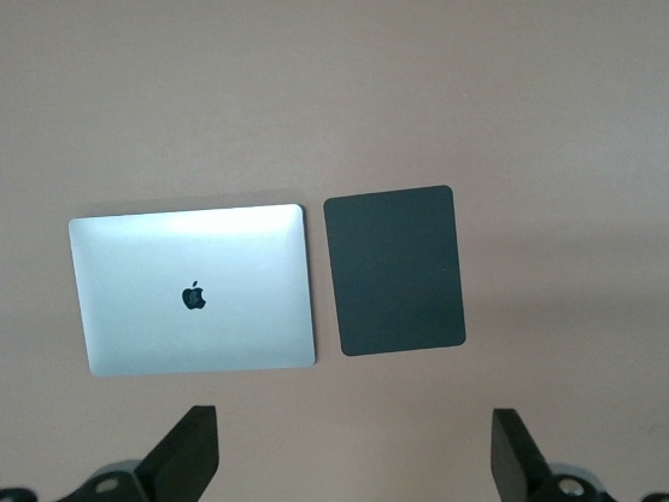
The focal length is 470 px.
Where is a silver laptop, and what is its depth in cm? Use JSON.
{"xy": [188, 290], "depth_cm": 60.5}
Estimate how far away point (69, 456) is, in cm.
64.3
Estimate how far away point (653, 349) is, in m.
0.612
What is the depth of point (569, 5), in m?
0.561
